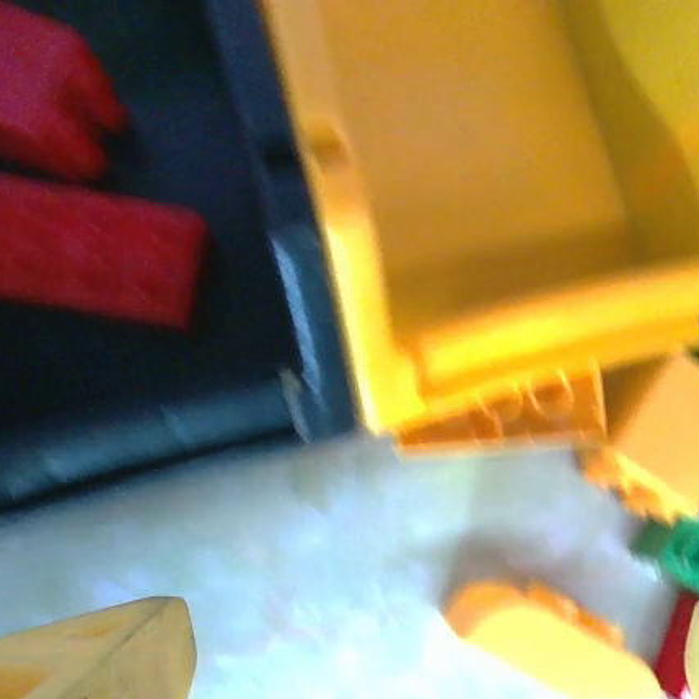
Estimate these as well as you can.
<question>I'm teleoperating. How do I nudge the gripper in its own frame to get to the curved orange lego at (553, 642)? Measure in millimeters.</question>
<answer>31 mm right / 72 mm down / 50 mm forward</answer>
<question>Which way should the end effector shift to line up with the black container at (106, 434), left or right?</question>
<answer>Left</answer>
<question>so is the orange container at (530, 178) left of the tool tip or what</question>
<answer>No</answer>
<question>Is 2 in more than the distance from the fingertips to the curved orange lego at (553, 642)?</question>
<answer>No</answer>
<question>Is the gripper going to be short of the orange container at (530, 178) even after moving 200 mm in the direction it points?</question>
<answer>No</answer>
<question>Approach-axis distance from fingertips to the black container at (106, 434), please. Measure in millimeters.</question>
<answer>56 mm</answer>
